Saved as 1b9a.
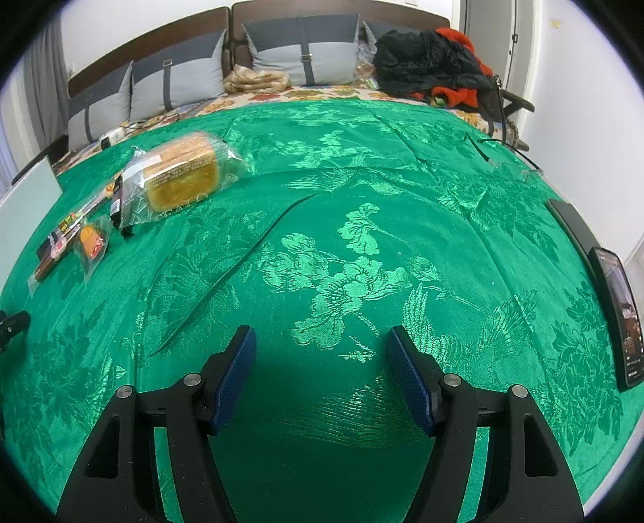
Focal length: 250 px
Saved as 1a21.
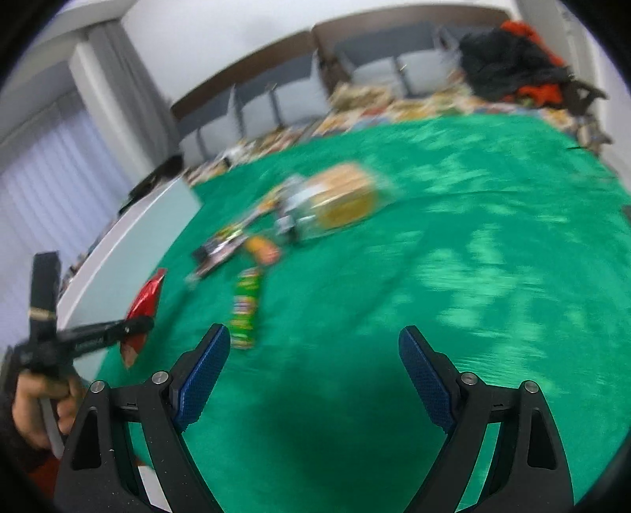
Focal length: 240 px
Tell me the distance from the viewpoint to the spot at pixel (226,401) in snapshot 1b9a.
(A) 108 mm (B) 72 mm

B

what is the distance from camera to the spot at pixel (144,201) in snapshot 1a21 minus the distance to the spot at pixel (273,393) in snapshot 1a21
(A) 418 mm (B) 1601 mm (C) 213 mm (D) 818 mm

A

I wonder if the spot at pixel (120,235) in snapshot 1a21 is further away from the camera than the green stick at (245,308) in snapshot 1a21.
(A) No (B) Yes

B

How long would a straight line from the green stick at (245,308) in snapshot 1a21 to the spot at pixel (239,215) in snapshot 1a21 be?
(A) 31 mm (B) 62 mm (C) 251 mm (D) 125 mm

C

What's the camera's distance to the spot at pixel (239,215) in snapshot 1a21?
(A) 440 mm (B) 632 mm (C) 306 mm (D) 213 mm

A

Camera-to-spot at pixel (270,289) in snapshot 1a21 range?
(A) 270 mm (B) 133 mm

A

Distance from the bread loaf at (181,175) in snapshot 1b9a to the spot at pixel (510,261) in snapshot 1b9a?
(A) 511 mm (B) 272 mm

B

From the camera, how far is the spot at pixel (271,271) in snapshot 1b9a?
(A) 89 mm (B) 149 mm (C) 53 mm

B

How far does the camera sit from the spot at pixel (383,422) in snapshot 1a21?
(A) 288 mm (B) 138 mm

B

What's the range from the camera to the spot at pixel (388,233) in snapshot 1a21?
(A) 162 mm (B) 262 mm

B

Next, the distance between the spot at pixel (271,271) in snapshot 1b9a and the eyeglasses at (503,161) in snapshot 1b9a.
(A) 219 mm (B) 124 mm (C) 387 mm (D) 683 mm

C

